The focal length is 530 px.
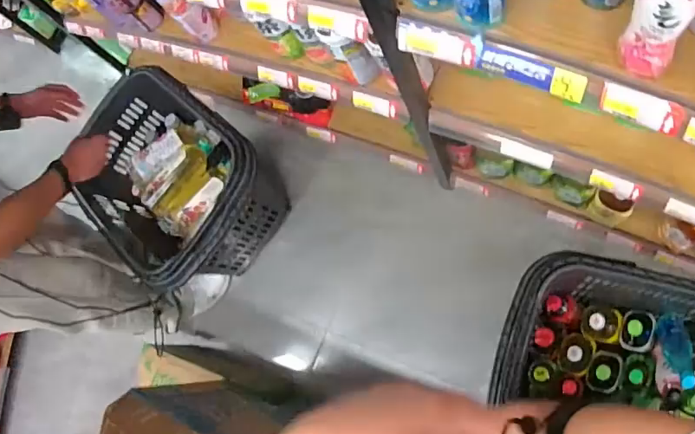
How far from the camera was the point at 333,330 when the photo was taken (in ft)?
4.735

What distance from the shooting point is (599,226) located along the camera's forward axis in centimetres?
117.4

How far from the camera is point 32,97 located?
1.054 m

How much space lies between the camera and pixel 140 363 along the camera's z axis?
1318 mm

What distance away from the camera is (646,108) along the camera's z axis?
0.554m

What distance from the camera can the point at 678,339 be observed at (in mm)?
931

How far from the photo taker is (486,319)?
1323mm

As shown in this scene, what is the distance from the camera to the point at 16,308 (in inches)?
41.54

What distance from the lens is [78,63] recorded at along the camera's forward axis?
6.336 feet

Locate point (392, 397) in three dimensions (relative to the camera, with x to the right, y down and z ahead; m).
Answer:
(0.027, 0.121, 0.342)
